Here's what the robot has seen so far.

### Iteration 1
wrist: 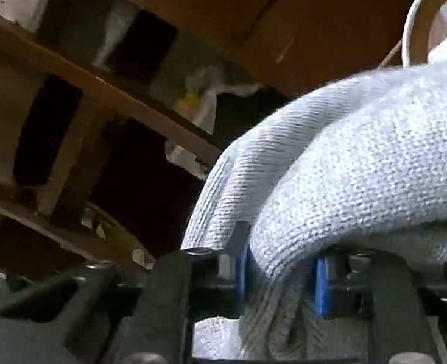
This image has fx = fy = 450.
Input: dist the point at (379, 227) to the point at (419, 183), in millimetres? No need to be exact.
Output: That's roughly 13mm.
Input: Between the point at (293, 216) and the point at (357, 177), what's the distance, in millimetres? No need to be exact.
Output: Best guess: 17mm.
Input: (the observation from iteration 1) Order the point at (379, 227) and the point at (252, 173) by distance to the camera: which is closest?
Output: Should be the point at (379, 227).

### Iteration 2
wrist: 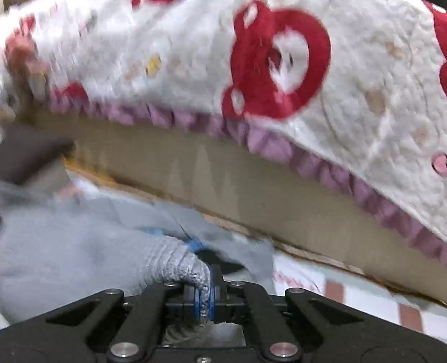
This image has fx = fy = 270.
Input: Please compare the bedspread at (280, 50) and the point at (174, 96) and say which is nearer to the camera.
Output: It looks like the bedspread at (280, 50) is nearer.
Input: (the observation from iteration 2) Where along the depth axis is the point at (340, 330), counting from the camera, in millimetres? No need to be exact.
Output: Looks like 59mm.
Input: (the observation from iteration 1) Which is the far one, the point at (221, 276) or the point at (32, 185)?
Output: The more distant is the point at (32, 185).

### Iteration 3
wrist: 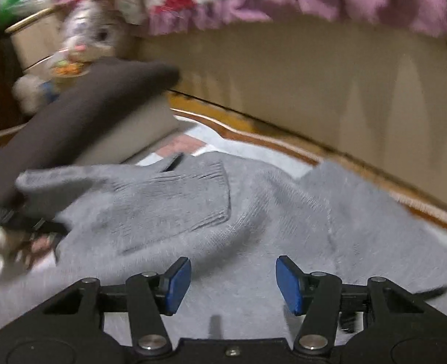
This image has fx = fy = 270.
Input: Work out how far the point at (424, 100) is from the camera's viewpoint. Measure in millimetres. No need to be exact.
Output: Roughly 235mm.
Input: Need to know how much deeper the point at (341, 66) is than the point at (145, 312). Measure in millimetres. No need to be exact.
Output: 231mm behind.

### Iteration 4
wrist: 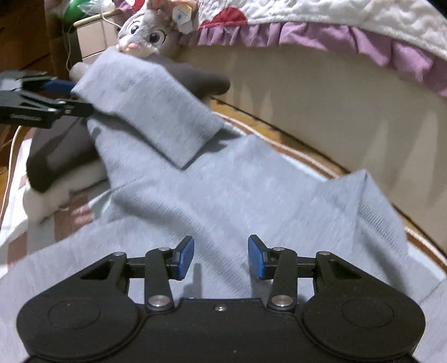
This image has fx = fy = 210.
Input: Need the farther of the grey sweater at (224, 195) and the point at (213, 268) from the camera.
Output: That's the grey sweater at (224, 195).
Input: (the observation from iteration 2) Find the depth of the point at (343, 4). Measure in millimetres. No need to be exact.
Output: Estimated at 389mm.

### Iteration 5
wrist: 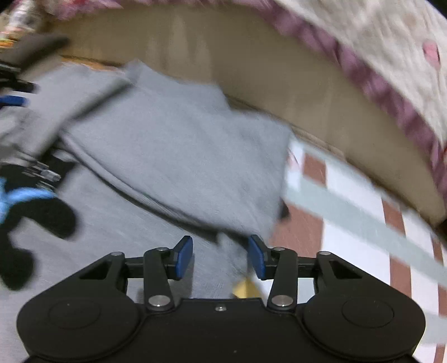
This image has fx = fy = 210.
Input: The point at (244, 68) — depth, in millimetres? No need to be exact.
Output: It's 348mm away.
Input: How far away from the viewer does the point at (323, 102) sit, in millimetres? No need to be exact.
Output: 323mm from the camera.
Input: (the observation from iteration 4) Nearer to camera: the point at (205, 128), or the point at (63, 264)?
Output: The point at (63, 264) is closest.
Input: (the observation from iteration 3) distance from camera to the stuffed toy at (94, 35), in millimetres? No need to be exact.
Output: Its depth is about 585mm.
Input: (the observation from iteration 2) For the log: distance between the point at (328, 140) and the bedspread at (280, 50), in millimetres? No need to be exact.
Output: Close to 177mm.
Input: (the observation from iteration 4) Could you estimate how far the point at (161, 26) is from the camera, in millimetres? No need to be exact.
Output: It's roughly 469mm from the lens.
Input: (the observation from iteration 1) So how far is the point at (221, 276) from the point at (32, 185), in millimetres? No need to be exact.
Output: Looks like 614mm.
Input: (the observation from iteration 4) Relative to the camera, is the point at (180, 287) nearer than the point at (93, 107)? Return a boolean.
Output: true
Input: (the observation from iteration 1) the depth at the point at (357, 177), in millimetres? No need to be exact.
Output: The point at (357, 177) sits about 92mm away.
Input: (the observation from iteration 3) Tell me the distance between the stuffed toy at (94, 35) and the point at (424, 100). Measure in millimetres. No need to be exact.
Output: That's roughly 728mm.
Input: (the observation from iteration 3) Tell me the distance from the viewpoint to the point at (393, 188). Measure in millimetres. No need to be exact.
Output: Somewhere near 279mm.
